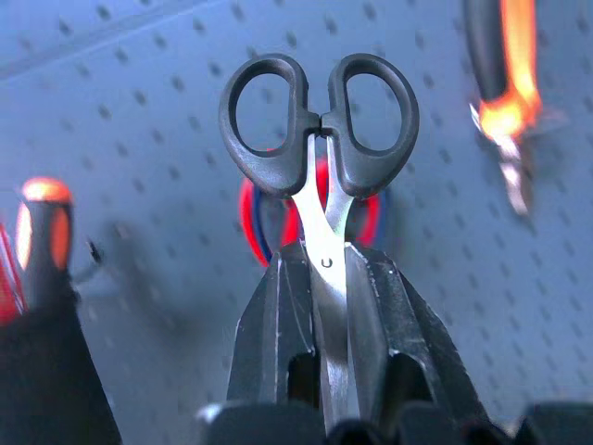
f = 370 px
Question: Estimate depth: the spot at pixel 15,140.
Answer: The camera is 23.6 centimeters from the spot at pixel 15,140.

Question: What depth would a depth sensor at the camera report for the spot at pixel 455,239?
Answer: I'd estimate 26.5 centimeters.

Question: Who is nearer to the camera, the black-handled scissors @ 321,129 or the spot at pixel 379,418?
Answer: The spot at pixel 379,418 is closer to the camera.

